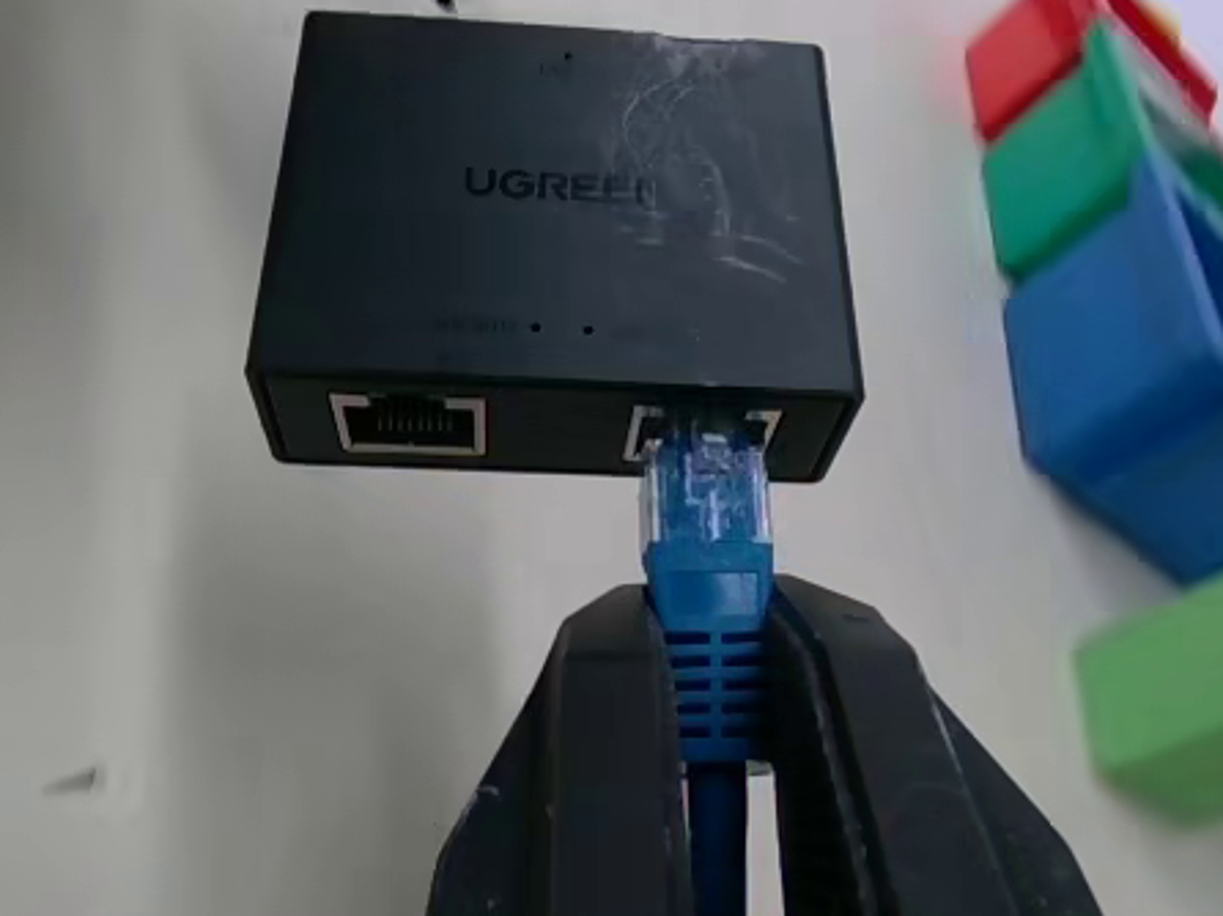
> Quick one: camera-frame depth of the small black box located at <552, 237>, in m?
0.107 m
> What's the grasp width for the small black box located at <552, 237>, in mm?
58 mm
